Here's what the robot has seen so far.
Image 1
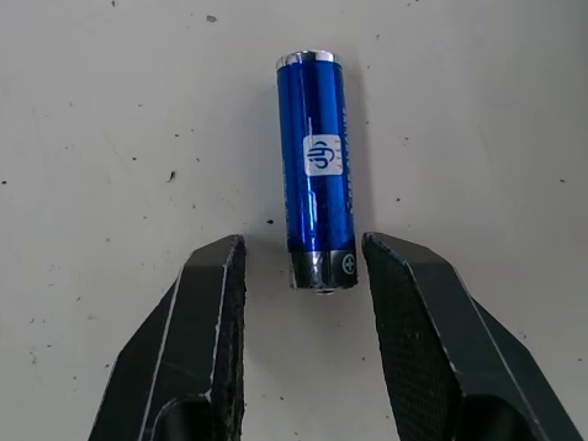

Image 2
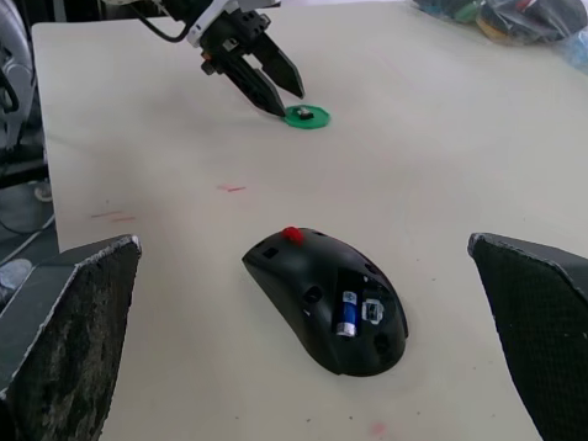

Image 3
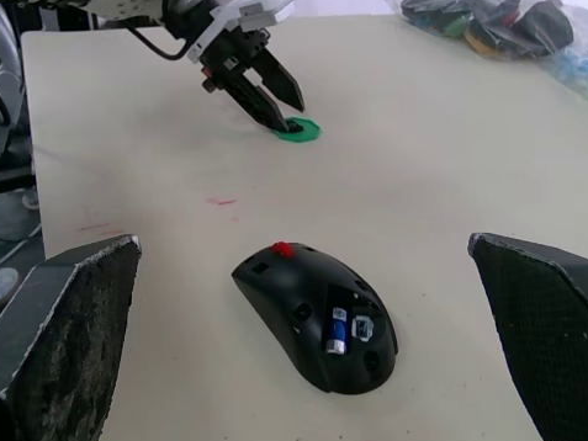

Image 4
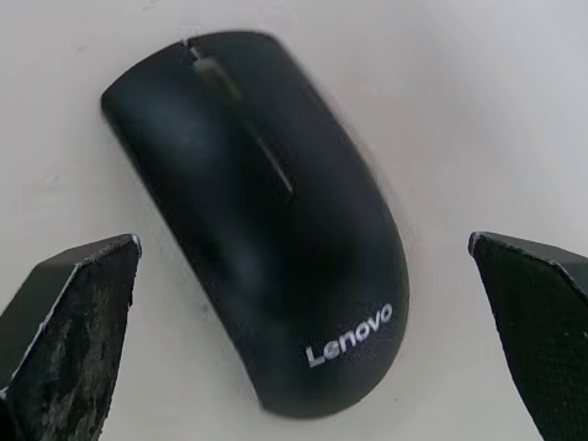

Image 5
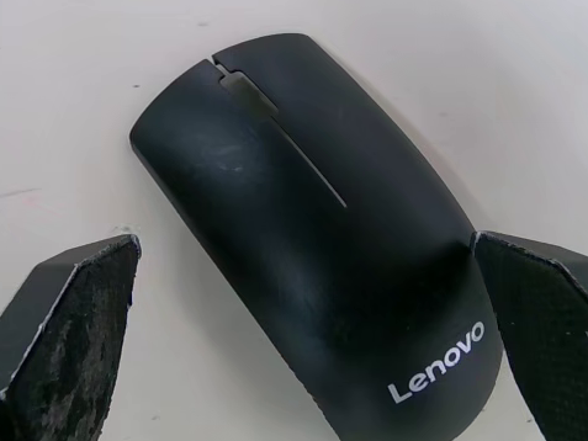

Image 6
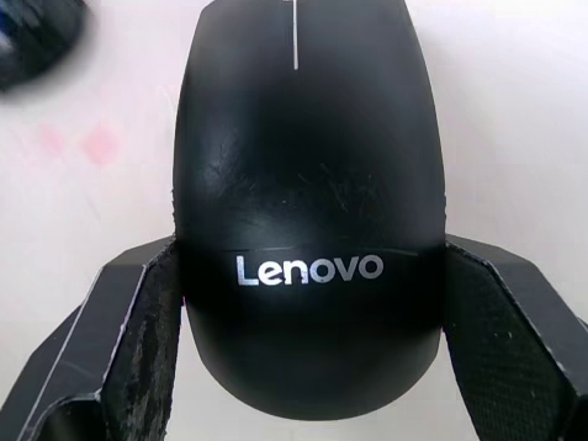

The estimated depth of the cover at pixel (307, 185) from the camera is 0.085 meters.
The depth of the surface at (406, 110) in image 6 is 0.094 meters.
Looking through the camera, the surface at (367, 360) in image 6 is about 0.085 meters away.
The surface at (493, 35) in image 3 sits 0.716 meters from the camera.
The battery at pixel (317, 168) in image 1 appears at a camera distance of 0.097 meters.
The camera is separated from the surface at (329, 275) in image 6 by 0.082 meters.
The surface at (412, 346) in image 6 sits 0.089 meters from the camera.
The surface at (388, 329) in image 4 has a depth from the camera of 0.124 meters.
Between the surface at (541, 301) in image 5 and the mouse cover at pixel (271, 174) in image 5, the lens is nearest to the surface at (541, 301) in image 5.
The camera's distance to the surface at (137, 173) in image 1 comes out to 0.098 meters.
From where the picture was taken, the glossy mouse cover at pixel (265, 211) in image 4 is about 0.114 meters away.
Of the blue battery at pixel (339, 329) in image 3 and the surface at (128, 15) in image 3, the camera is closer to the blue battery at pixel (339, 329) in image 3.
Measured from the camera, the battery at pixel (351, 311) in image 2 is 0.251 meters away.
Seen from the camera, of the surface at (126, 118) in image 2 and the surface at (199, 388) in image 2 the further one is the surface at (126, 118) in image 2.
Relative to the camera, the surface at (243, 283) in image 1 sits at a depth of 0.096 meters.
